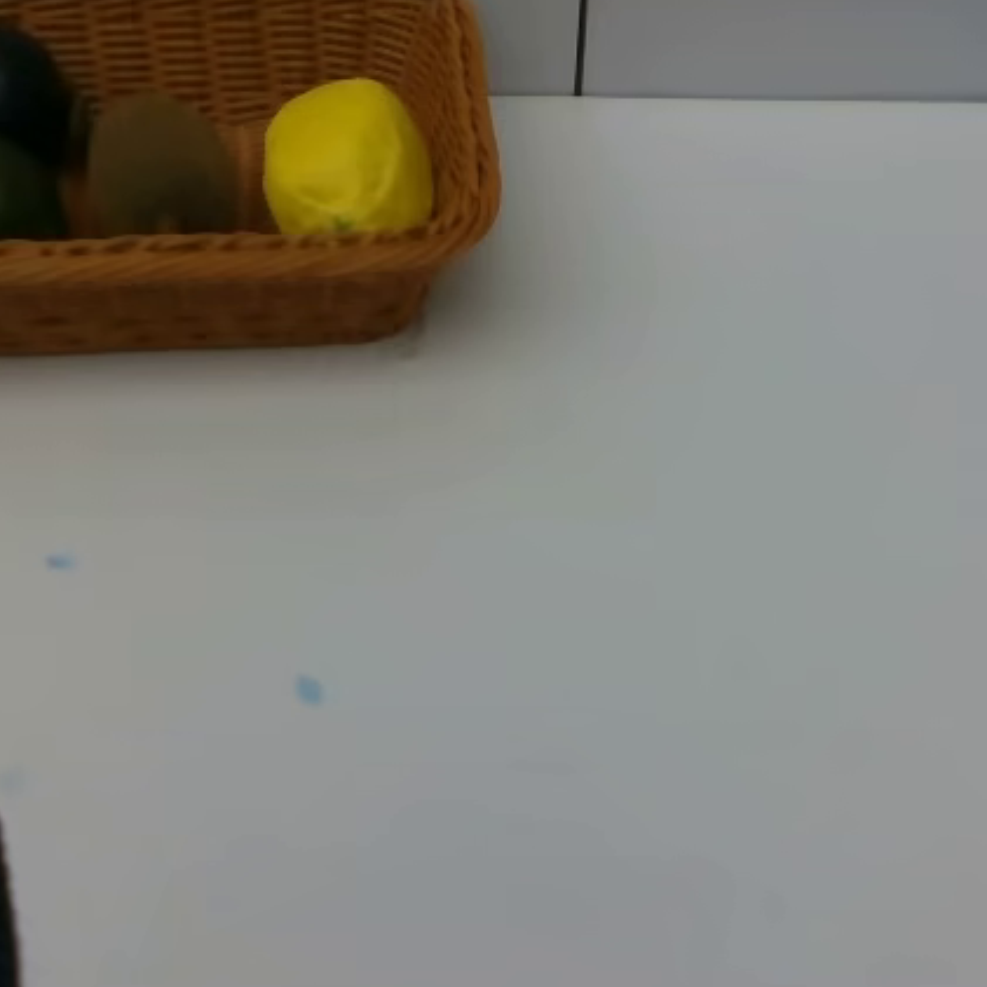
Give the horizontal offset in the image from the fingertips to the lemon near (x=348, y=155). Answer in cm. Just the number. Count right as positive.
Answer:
-5.4
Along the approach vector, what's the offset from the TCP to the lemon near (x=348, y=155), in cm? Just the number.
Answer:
37.4
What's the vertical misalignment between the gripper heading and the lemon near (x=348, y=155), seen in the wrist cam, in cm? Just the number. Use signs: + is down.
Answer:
-0.3
